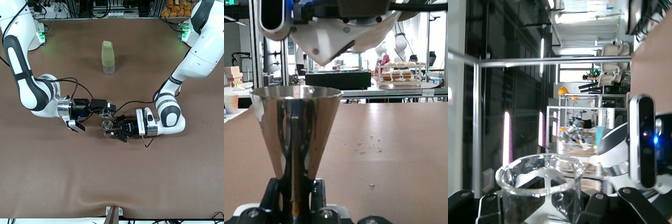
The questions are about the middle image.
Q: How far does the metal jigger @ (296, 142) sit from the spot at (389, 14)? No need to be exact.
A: 15 centimeters.
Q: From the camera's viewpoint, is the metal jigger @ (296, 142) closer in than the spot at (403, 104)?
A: Yes.
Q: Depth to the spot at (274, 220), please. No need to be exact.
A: 13 centimeters.
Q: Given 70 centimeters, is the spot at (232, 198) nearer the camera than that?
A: Yes.
